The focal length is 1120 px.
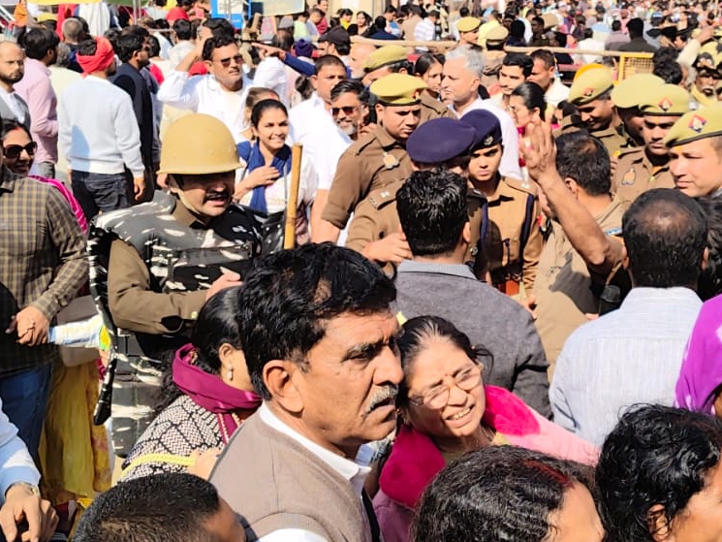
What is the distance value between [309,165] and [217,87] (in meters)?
2.48

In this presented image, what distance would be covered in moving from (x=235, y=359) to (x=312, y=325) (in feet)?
2.33

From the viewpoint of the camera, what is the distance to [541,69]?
362 inches

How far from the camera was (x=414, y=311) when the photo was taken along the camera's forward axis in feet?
11.5

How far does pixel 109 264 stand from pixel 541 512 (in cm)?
246

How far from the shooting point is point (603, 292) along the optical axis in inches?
168

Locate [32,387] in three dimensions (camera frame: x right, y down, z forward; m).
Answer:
(-1.31, 0.46, 4.63)

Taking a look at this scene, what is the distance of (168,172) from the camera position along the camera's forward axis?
410 centimetres

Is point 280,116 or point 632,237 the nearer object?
point 632,237

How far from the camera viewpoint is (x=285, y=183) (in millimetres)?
6240

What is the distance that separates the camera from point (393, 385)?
2.37 m

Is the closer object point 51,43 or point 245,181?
point 245,181

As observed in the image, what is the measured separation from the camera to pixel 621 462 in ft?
7.93

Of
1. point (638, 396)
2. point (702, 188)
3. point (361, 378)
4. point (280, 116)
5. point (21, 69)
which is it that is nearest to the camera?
point (361, 378)

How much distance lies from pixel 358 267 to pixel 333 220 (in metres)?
3.50

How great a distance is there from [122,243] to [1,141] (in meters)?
0.84

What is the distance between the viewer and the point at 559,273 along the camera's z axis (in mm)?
4564

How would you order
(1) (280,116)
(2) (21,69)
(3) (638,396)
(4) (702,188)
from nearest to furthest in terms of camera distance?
(3) (638,396) → (4) (702,188) → (1) (280,116) → (2) (21,69)

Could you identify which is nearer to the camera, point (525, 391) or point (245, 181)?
point (525, 391)

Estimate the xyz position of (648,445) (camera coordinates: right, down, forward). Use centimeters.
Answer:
(62, 37, 239)

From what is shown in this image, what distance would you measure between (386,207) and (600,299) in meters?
1.22

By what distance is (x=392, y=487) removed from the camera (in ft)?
9.12

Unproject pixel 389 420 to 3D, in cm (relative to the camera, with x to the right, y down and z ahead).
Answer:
(6, 31, 236)
